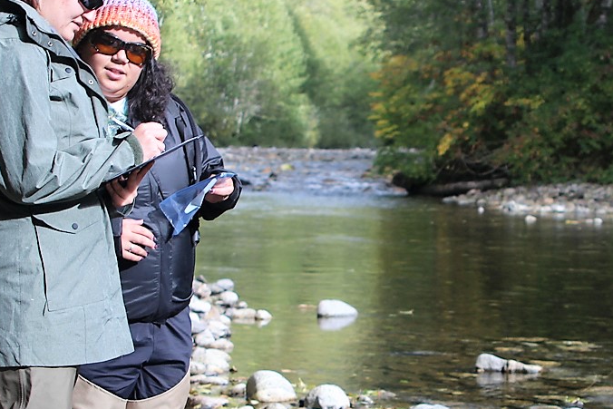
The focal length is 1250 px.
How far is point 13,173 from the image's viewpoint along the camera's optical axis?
2685mm

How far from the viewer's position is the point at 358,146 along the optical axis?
186 ft

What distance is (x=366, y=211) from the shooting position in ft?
74.6

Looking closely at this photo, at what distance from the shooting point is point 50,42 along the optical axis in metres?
2.80

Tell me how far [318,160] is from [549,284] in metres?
28.9

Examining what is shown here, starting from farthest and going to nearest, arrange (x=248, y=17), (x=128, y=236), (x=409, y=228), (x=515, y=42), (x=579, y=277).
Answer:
(x=248, y=17) → (x=515, y=42) → (x=409, y=228) → (x=579, y=277) → (x=128, y=236)

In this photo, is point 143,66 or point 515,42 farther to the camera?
point 515,42

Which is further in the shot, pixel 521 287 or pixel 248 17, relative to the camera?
pixel 248 17

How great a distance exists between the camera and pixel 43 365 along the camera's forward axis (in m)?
2.74

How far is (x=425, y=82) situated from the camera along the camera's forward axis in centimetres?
3103

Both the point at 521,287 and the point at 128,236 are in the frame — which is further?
the point at 521,287

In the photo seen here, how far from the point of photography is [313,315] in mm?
10024

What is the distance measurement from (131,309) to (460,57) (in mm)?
27766

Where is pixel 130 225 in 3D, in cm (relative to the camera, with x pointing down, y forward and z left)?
(5, 323, 44)

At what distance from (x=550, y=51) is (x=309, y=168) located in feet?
30.5

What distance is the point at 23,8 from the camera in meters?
2.81

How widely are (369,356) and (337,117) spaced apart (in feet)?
168

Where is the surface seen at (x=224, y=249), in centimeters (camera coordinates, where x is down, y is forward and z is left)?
(55, 1525, 98)

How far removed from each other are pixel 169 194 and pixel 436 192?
2518 cm

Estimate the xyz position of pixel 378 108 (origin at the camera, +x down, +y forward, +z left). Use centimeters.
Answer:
(-241, 3136, -181)

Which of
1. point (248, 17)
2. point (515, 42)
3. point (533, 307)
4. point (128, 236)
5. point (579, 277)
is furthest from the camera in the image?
point (248, 17)

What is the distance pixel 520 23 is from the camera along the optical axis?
3038cm

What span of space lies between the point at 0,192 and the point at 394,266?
10.9m
